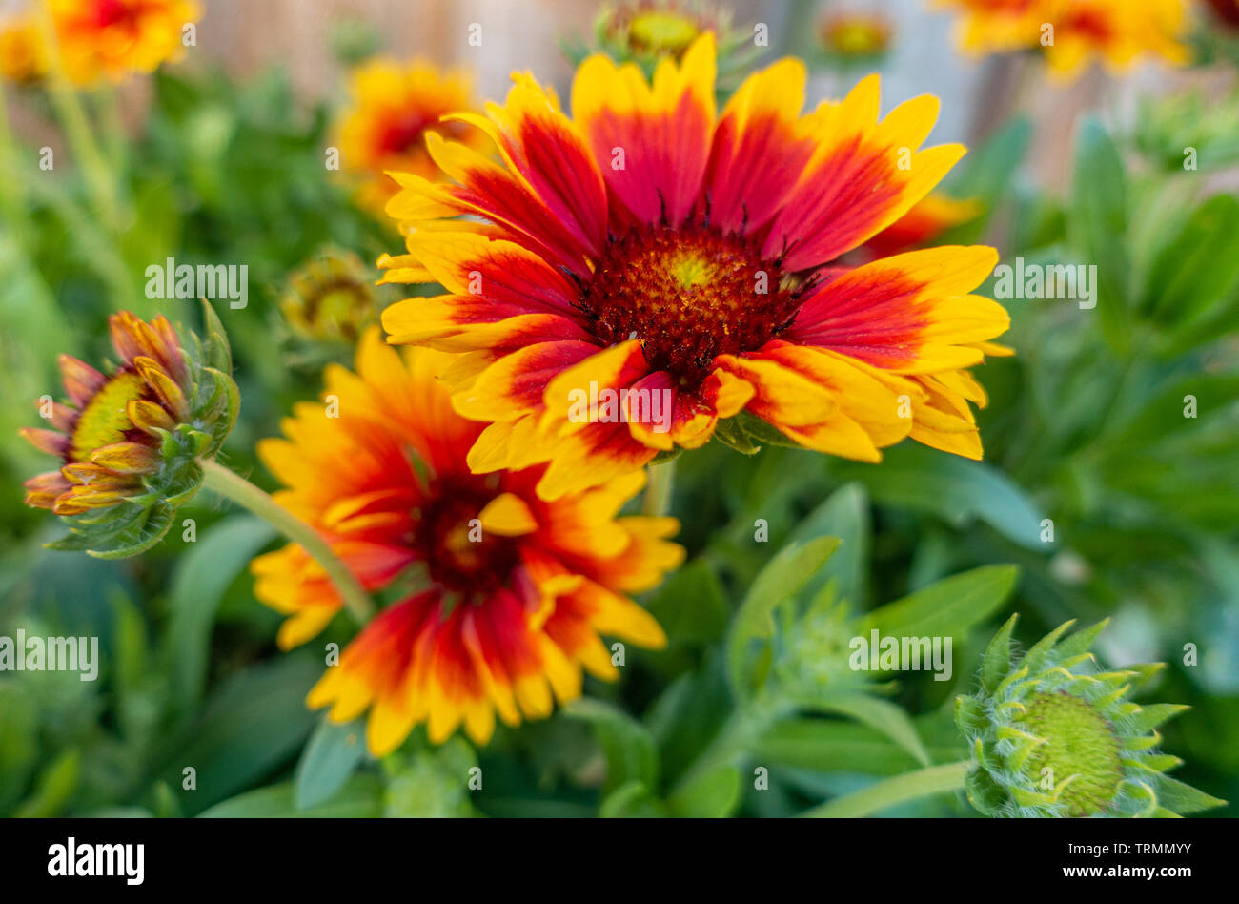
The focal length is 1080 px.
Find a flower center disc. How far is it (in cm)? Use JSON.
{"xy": [685, 299], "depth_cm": 13.3}
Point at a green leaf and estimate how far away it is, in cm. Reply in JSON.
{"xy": [205, 597], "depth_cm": 18.0}
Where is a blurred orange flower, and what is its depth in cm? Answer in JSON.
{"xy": [465, 558], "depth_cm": 15.5}
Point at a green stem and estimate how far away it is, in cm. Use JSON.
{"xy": [292, 532], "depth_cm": 13.2}
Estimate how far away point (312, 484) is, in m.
0.145
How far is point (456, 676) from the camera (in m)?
0.143
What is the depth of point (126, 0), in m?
0.235
